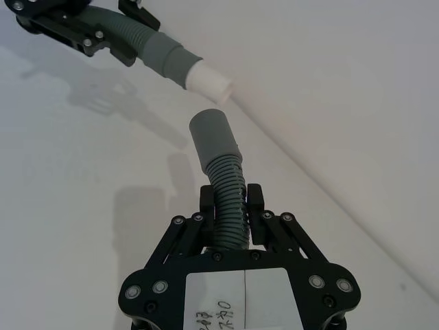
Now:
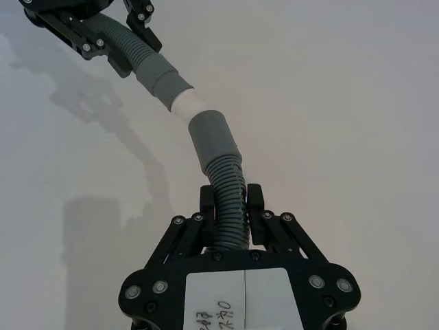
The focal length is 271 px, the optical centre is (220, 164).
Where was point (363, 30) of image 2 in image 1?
out of view
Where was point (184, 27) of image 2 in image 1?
out of view
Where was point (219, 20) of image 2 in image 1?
out of view
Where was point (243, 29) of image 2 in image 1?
out of view
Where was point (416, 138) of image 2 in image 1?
out of view
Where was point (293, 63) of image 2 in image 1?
out of view
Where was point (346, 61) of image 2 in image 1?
out of view
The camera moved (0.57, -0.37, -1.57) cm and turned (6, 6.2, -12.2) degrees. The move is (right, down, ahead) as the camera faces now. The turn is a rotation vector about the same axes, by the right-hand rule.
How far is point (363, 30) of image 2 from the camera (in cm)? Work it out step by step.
Match in image 1: out of view, so can't triangulate
Depth ~ 39.3 cm
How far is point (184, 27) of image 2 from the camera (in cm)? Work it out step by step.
Match in image 1: out of view, so can't triangulate
Depth ~ 38.0 cm
